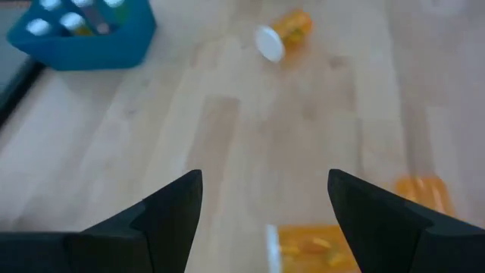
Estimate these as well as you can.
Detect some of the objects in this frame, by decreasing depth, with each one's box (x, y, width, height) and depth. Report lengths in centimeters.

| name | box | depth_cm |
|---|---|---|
| small bottle | [72, 0, 39, 35] | 41.8 |
| orange plastic object | [73, 26, 21, 10] | 36.0 |
| small bottle | [26, 18, 26, 18] | 35.1 |
| small bottle | [60, 12, 34, 24] | 34.7 |
| blue plastic bin | [8, 0, 148, 71] | 34.1 |
| orange plastic object | [271, 10, 41, 40] | 31.6 |
| small bottle | [255, 10, 57, 52] | 31.5 |
| orange plastic object | [268, 225, 90, 48] | 21.9 |
| orange plastic object | [395, 177, 60, 40] | 19.8 |

